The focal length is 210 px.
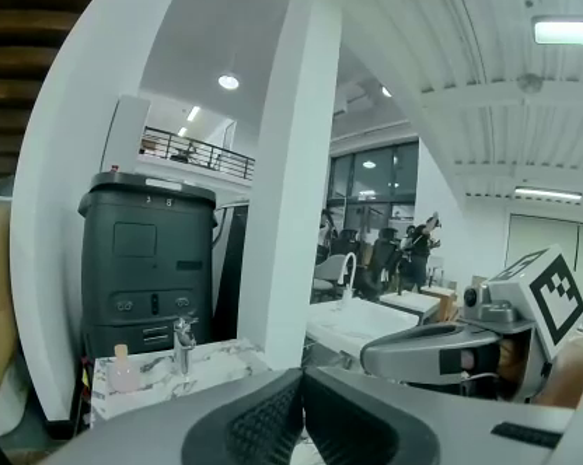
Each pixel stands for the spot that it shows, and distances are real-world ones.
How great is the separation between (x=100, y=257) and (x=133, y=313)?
24.8cm

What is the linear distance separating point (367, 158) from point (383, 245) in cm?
487.9

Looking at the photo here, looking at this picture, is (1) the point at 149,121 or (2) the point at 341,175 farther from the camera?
(2) the point at 341,175

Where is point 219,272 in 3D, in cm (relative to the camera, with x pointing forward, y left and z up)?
(127.3, 45.4, -24.2)

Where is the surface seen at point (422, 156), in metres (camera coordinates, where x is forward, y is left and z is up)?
(5.058, -3.420, 2.127)

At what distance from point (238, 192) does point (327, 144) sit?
16.439 ft

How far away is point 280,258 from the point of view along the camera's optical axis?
75.0 centimetres

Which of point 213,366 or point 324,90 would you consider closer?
point 213,366

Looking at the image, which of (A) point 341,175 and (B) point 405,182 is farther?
(A) point 341,175

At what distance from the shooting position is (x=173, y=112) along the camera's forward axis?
5.110m

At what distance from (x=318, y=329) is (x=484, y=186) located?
5.028 meters

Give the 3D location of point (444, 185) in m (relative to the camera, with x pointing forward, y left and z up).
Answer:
(4.608, -3.766, 1.284)

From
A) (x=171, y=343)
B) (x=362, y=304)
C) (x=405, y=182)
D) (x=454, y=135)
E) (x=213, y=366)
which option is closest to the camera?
(x=213, y=366)

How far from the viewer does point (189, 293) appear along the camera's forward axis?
0.842 metres

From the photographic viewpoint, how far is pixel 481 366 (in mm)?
102

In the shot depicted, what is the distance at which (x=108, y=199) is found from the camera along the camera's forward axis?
64.5 centimetres

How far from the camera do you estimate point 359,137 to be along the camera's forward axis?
20.278 feet

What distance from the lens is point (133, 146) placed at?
57.94 inches

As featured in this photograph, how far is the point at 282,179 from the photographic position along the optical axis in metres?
0.756

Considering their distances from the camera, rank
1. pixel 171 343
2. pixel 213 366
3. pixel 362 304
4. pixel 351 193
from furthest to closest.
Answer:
pixel 351 193 → pixel 362 304 → pixel 171 343 → pixel 213 366

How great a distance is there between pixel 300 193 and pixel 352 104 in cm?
599.5

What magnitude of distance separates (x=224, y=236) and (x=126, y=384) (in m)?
0.994

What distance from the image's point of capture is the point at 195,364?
0.510 meters
